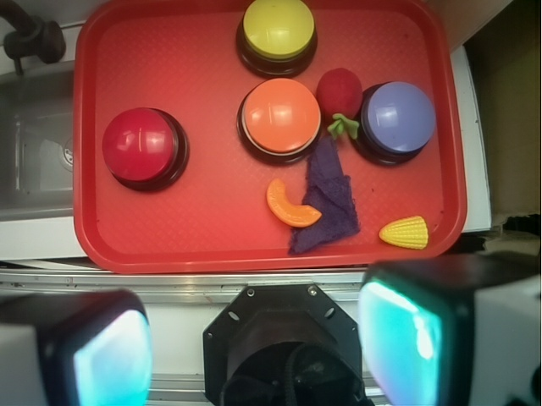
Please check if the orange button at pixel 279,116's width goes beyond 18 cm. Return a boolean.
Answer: false
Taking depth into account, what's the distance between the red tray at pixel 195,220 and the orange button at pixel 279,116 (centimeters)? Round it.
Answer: 14 cm
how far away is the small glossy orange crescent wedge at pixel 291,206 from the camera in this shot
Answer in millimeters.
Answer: 277 mm
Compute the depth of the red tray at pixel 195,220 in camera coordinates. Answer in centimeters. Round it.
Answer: 29 cm
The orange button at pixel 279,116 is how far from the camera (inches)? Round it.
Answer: 10 in
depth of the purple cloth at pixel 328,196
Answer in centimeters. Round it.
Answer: 27 cm
